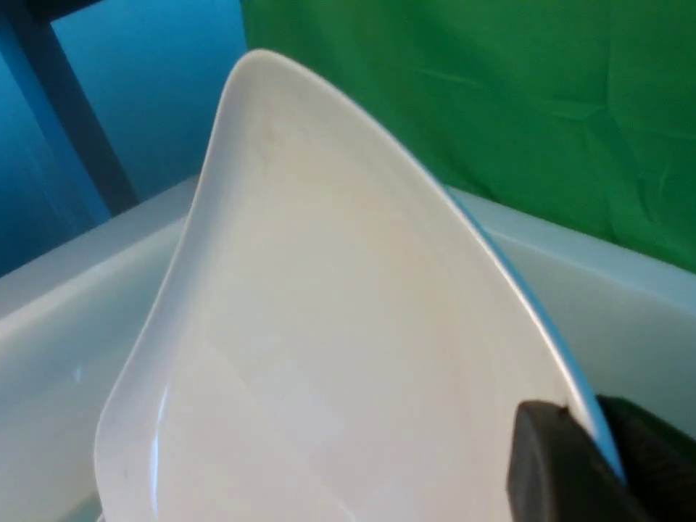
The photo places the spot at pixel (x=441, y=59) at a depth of 0.393 metres.
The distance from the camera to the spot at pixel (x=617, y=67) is 0.313 metres.
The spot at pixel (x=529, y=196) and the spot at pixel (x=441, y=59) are 0.097 metres apart.
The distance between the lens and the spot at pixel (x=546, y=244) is 0.359 metres.
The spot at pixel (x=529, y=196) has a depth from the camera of 0.398 metres.
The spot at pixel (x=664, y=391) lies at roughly 0.329 metres from the camera.
